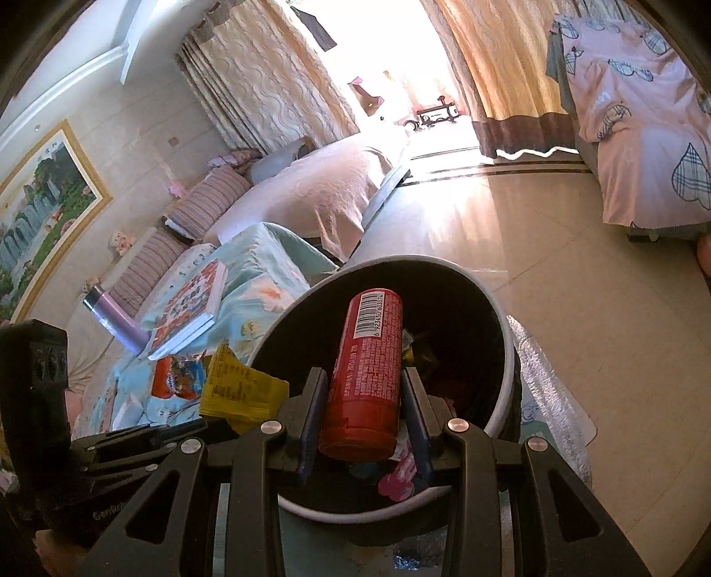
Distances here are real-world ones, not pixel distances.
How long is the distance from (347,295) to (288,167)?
1864mm

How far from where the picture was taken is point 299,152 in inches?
72.11

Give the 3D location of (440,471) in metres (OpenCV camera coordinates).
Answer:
(0.022, 0.047, 0.065)

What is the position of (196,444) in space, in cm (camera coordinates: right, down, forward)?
(-5.0, 4.2, 6.4)

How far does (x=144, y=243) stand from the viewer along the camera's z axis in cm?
160.9

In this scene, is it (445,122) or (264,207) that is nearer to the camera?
(264,207)

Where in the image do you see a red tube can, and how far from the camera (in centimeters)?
(365, 373), 11.1 centimeters

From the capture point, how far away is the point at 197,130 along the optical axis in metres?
1.93

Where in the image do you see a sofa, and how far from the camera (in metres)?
(311,191), 1.068 metres

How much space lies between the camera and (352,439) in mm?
91

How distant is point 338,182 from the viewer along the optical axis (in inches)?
43.68

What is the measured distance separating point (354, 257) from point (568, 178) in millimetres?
1166

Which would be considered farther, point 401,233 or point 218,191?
point 218,191

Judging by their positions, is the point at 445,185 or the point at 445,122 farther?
the point at 445,122

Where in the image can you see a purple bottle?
[116, 320]

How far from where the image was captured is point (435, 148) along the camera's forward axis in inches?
74.27

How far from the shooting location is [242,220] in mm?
1365

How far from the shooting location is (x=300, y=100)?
1.62 meters

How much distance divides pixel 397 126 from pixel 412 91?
1.62m

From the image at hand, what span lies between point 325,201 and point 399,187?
74.3 cm
